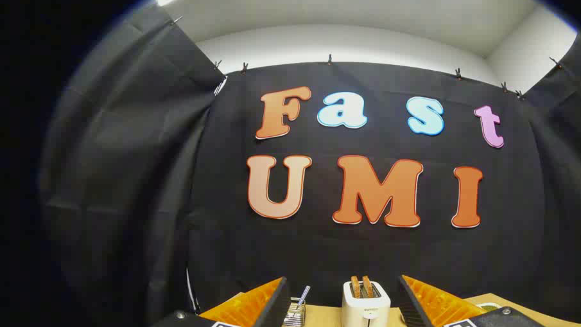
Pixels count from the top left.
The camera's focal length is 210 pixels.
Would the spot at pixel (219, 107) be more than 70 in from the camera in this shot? no
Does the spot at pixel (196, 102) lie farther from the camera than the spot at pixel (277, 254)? yes
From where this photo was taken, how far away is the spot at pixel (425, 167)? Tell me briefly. It's about 28.8 in away.
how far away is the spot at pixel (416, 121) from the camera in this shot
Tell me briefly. Around 32.0 in.
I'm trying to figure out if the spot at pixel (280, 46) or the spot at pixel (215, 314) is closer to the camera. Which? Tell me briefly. The spot at pixel (215, 314) is closer to the camera.
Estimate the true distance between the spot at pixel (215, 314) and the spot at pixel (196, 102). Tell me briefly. Somewhere around 49.4 in.
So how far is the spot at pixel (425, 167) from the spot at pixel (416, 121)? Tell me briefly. Straight line: 10.0 in.
